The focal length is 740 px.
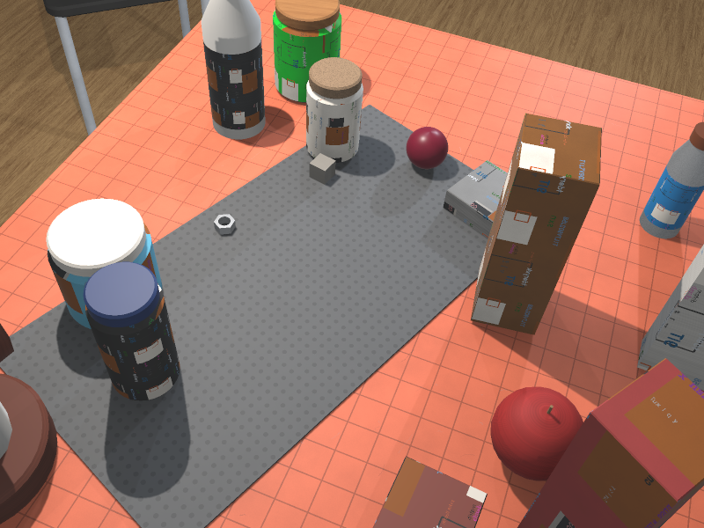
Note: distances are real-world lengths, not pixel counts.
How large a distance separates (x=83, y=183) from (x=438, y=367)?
441 millimetres

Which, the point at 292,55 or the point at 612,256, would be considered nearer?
the point at 612,256

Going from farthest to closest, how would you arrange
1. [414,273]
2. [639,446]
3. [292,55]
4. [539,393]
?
[292,55]
[414,273]
[539,393]
[639,446]

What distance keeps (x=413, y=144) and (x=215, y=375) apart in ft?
1.127

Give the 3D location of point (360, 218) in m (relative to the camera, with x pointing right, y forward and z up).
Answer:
(0.009, 0.803, 0.049)

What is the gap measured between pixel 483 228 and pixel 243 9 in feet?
1.117

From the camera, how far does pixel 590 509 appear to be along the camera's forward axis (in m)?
0.485

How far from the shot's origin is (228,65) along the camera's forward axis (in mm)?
797

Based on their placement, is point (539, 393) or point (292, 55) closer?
point (539, 393)

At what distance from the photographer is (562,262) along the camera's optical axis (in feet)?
2.072

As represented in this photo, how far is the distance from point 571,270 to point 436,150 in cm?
19.8

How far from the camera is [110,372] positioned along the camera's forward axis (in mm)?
621

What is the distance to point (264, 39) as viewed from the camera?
101.0cm

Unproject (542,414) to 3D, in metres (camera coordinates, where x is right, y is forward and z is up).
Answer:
(0.151, 0.585, -0.119)

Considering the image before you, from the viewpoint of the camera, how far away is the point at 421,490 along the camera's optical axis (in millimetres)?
533

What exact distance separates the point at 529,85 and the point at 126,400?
649mm

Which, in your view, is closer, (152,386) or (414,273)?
(152,386)

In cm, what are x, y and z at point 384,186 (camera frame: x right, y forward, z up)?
(3.6, 83.7, 8.8)

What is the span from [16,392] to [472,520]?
1.248 feet

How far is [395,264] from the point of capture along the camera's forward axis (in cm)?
76.4

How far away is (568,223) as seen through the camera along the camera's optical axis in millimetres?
597

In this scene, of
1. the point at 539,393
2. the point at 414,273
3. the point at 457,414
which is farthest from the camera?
the point at 414,273

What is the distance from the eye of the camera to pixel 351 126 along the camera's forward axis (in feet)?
2.675
